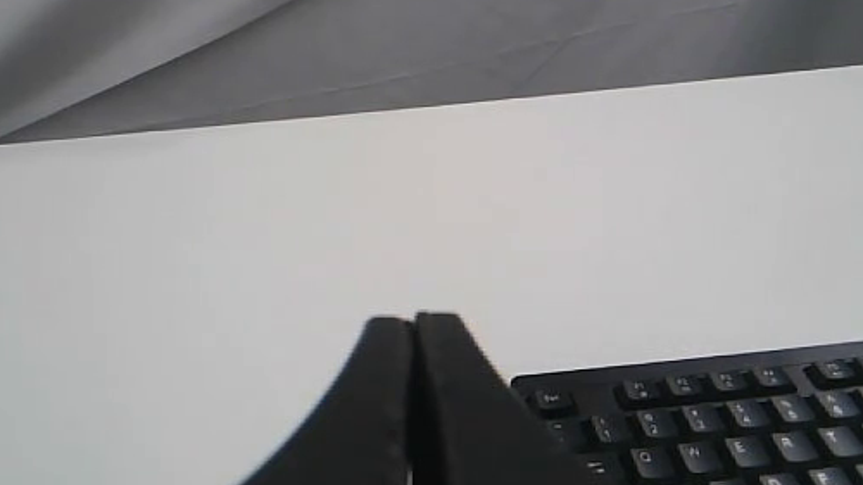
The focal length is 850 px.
what's the side-to-side gap from the fingers to the keyboard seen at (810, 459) right: 15.3 cm
Would the gripper still be short of the keyboard after advancing 11 cm in the direction it points? True or false? true
In the wrist camera, up or down from the end effector centerline, how far is the keyboard? down: 14.2 cm
